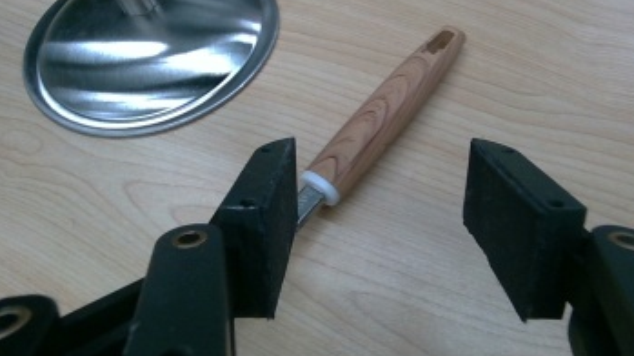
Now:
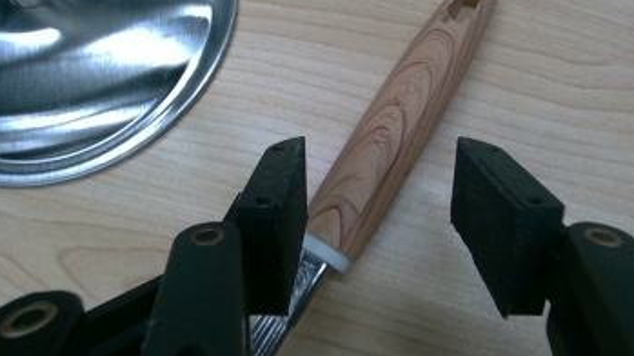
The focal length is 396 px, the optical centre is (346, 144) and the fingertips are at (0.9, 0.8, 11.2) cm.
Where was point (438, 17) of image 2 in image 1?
[419, 50]
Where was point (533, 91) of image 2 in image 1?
[483, 108]
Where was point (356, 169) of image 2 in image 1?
[351, 135]
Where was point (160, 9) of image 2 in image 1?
[217, 35]
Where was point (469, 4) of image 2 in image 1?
[442, 47]
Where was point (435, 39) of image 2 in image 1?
[414, 62]
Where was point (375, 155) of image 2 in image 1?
[364, 128]
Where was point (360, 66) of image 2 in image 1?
[360, 80]
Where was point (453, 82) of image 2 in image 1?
[424, 93]
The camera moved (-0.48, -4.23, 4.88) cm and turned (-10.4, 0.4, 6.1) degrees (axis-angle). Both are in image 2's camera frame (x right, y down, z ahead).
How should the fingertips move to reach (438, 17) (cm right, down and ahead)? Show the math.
In image 1: (419, 50)
Lens distortion: small
With the camera's turn undone = (419, 50) rotated by (10.4, -0.4, -6.1) degrees = (406, -38)
Disparity in y = -38 − 17 = -55 px
Pixels from centre = -38 − 144 = -182 px
Depth = (focal length × move down − pixels from centre × move ahead) ÷ disparity = (396 × (-4.23) − (-182) × 4.88) ÷ (-55) = (-1675.08 − (-888.16)) ÷ (-55) = -786.92 ÷ (-55) = 14.3 cm
Right of the camera = (x − centre x) × depth ÷ focal length = (438 − 346) × 14.3 ÷ 396 = 3.3 cm
Down from the camera = (y − centre y) × depth ÷ focal length = (17 − 144) × 14.3 ÷ 396 = -4.6 cm
Offset = (right, down, depth) − fingertips = (3.3, -4.6, 14.3) − (0.9, 0.8, 11.2) = (2.4, -5.4, 3.1) cm
Between the fingers? no
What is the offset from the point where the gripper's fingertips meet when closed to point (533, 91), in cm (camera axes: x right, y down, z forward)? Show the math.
In image 1: (483, 108)
Lens distortion: small
With the camera's turn undone = (483, 108) rotated by (10.4, -0.4, -6.1) degrees = (476, 19)
Disparity in y = 19 − 91 = -72 px
Pixels from centre = 19 − 144 = -125 px
Depth = (focal length × move down − pixels from centre × move ahead) ÷ disparity = (396 × (-4.23) − (-125) × 4.88) ÷ (-72) = (-1675.08 − (-610)) ÷ (-72) = -1065.08 ÷ (-72) = 14.8 cm
Right of the camera = (x − centre x) × depth ÷ focal length = (533 − 346) × 14.8 ÷ 396 = 7.0 cm
Down from the camera = (y − centre y) × depth ÷ focal length = (91 − 144) × 14.8 ÷ 396 = -2.0 cm
Offset = (right, down, depth) − fingertips = (7.0, -2.0, 14.8) − (0.9, 0.8, 11.2) = (6.1, -2.8, 3.6) cm
Between the fingers? no
